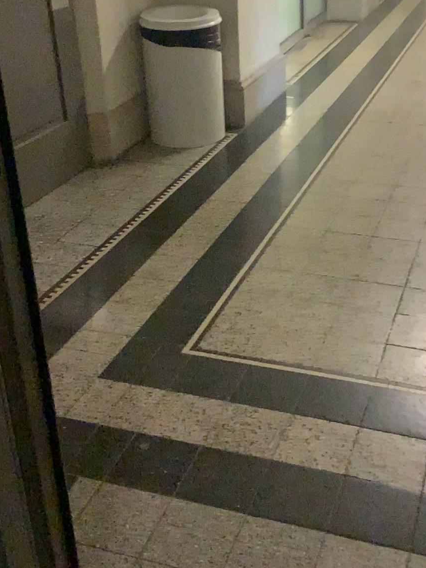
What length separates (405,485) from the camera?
2081mm

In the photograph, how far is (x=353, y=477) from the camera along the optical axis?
212cm

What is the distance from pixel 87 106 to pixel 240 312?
1.77m

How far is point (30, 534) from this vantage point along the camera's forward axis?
4.64ft

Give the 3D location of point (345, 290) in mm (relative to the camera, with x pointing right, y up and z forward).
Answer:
(498, -25, 2976)

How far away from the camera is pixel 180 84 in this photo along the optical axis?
170 inches

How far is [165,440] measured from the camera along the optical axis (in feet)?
7.55

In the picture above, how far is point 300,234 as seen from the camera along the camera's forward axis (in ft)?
11.2

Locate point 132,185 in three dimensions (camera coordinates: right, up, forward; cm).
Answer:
(-41, 50, 403)

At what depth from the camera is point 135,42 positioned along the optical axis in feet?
14.3

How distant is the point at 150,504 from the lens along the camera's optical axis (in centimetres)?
208

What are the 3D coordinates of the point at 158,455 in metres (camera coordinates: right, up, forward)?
(-0.15, -0.46, 2.24)

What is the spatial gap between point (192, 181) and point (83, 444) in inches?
78.1

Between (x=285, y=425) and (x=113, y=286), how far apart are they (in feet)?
3.44

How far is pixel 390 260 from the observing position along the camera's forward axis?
125 inches
